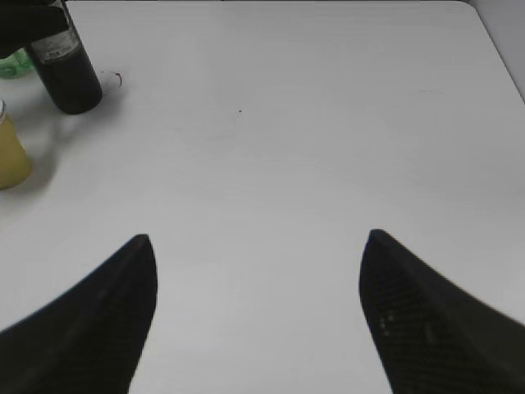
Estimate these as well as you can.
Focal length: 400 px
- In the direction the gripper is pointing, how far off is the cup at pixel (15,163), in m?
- 0.291m.
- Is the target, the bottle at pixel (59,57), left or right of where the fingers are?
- Left.
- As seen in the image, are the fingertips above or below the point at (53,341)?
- Above.
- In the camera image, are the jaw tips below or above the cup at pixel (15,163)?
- Below.
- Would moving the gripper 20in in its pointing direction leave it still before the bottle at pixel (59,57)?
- No.
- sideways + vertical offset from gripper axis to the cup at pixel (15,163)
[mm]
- Left by 245mm / down by 81mm.
